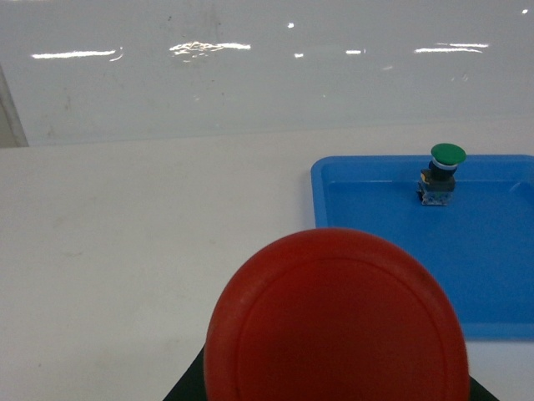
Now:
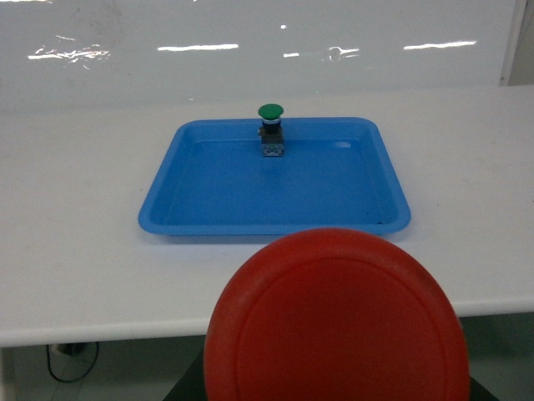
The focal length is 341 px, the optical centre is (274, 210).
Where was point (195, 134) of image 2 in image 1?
[331, 174]
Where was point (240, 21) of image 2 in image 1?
[362, 31]
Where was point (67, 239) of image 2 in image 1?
hidden
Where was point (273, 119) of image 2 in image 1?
[451, 164]
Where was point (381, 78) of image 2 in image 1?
[512, 98]
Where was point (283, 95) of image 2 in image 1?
[398, 118]
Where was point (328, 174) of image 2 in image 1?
[518, 231]
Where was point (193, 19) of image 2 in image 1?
[306, 29]
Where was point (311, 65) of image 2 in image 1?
[436, 83]
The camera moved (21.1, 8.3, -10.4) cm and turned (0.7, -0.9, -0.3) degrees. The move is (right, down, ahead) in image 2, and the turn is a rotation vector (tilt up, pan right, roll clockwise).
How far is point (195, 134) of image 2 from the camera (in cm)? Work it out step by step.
Match in image 1: (331, 174)
Lens distortion: small
Corrected for the turn = (331, 174) rotated by (-0.7, 0.9, 0.3) degrees = (337, 178)
Parallax in x = 337 - 195 = 142 px
Pixels from centre = 337 - 274 = 63 px
Depth = (focal length · move right - pixels from centre · move ahead) / parallax = (341 · 21.1 - 63 · (-10.4)) / 142 = (7195.1 - (-655.2)) / 142 = 7850.3 / 142 = 55.3 cm
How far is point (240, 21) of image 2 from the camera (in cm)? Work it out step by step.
Match in image 1: (362, 31)
Lens distortion: small
Corrected for the turn = (362, 31) rotated by (-0.7, 0.9, 0.3) degrees = (368, 36)
Parallax in x = 368 - 240 = 128 px
Pixels from centre = 368 - 274 = 94 px
Depth = (focal length · move right - pixels from centre · move ahead) / parallax = (341 · 21.1 - 94 · (-10.4)) / 128 = (7195.1 - (-977.6)) / 128 = 8172.7 / 128 = 63.8 cm
